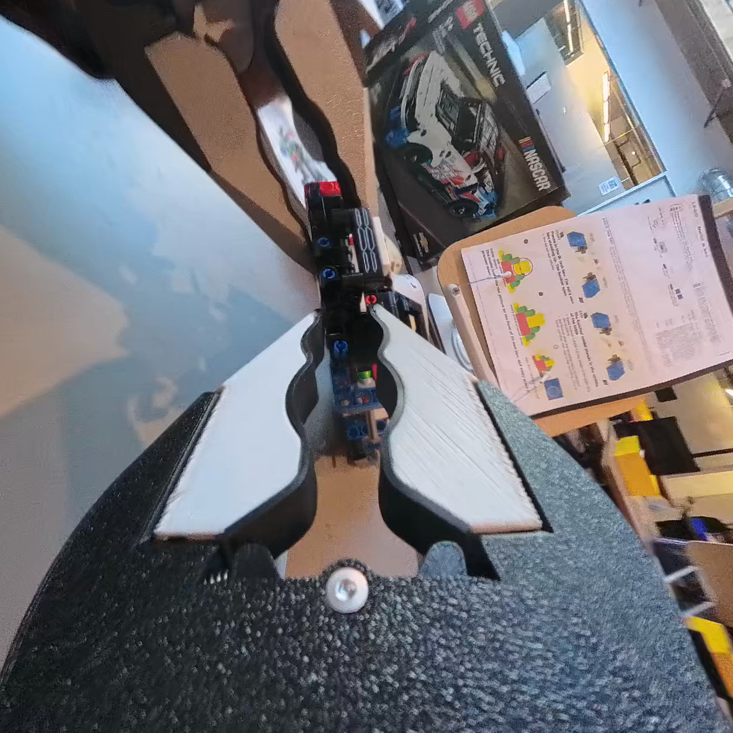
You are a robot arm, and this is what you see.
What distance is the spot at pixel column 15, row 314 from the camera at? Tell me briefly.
The spot at pixel column 15, row 314 has a depth from the camera of 19.4 cm.

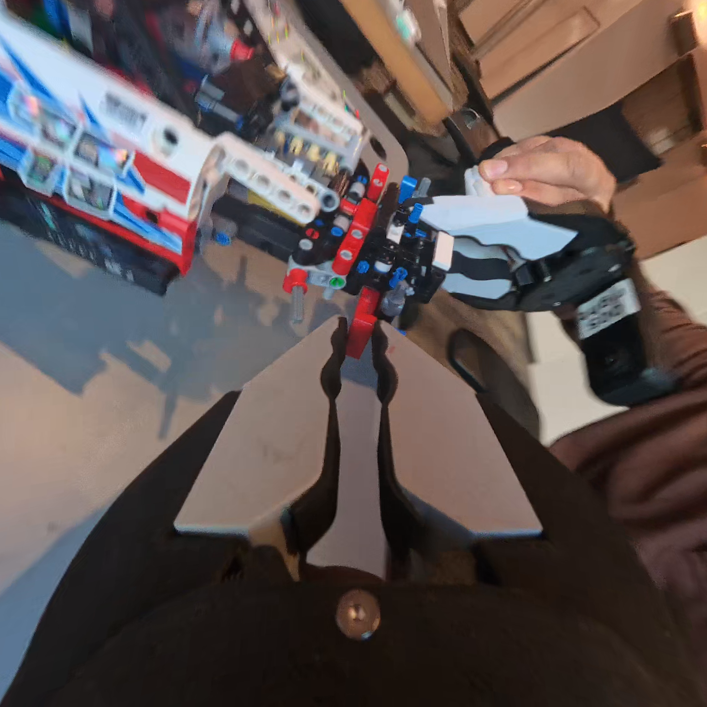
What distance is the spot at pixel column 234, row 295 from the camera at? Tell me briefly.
The spot at pixel column 234, row 295 has a depth from the camera of 24.5 cm.

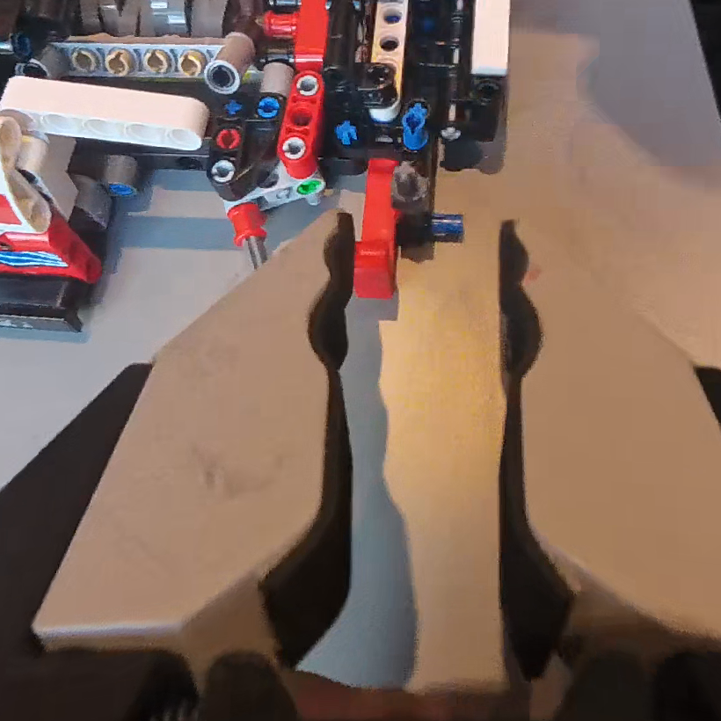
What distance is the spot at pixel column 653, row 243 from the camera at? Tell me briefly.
The spot at pixel column 653, row 243 has a depth from the camera of 16.5 cm.

